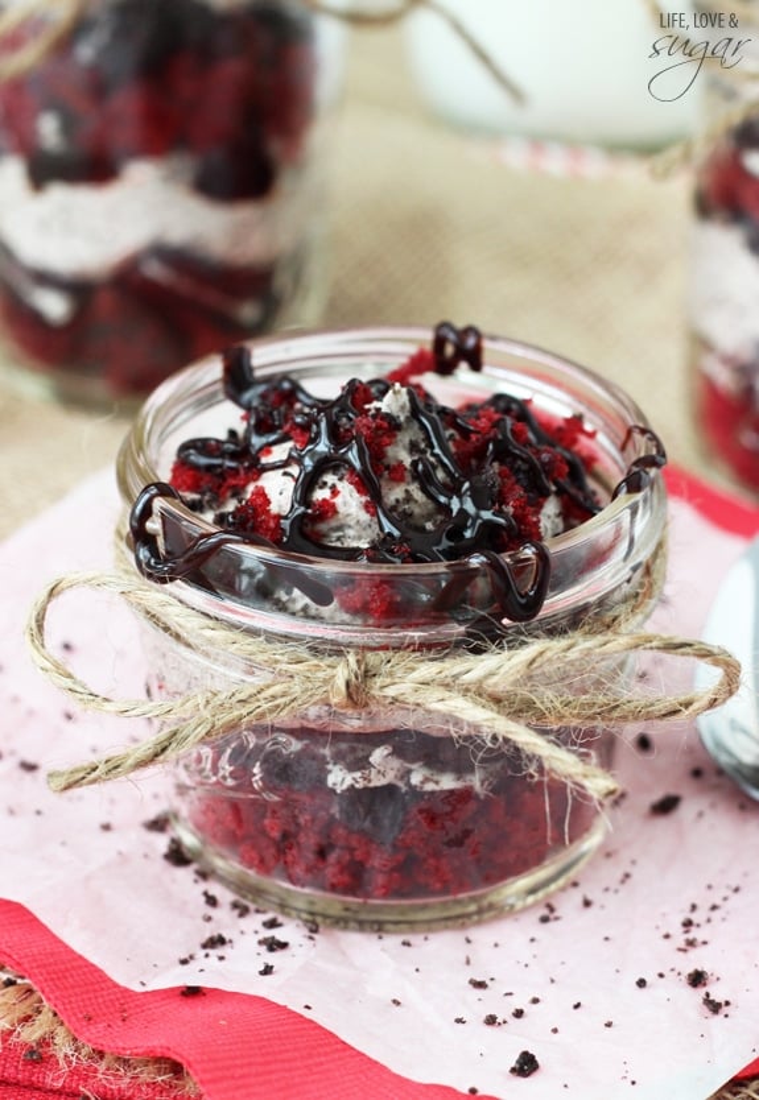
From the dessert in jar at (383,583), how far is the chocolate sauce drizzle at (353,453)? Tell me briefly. My estimate is 2.6 cm.
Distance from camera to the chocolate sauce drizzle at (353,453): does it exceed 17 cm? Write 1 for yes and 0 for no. 1
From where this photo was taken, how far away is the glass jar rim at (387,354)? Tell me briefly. The depth is 39.6 cm.
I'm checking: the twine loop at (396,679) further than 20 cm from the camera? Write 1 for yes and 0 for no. 1
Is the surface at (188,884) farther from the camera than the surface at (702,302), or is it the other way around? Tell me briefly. The surface at (702,302) is further away.
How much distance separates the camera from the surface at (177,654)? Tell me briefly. Depth: 34.8 cm.
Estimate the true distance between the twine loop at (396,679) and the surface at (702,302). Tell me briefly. Roughly 19.4 cm.
